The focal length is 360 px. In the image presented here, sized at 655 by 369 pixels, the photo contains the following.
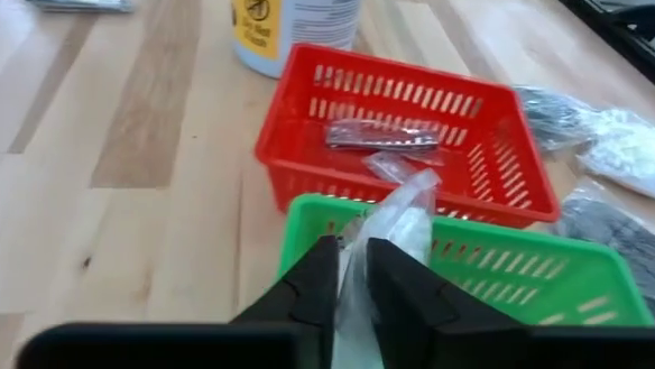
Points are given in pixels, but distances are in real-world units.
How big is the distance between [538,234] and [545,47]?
0.359 meters

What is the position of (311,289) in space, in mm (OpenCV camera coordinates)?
(-3, 20, 70)

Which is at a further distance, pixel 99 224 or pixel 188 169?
pixel 188 169

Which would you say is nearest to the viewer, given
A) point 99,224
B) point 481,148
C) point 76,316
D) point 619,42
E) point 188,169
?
point 76,316

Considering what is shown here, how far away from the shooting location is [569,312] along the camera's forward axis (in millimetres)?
178

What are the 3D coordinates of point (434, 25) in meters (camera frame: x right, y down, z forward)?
(0.123, -0.184, 0.423)

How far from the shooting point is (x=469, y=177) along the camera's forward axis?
0.852 ft

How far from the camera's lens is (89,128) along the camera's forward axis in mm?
239

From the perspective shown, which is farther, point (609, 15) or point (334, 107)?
point (609, 15)

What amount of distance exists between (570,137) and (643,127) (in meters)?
0.071

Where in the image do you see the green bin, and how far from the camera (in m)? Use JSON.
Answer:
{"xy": [519, 277], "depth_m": 0.184}

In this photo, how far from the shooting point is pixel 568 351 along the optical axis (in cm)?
3.6

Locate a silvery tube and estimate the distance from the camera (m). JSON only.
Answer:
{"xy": [383, 137], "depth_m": 0.264}

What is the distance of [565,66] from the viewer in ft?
1.340

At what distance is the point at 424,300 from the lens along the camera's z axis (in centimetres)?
6.7

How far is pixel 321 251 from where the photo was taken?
0.300 feet

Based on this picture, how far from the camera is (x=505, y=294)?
0.636ft

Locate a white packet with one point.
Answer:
(390, 236)

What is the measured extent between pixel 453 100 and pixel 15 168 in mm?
282

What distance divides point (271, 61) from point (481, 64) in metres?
0.224
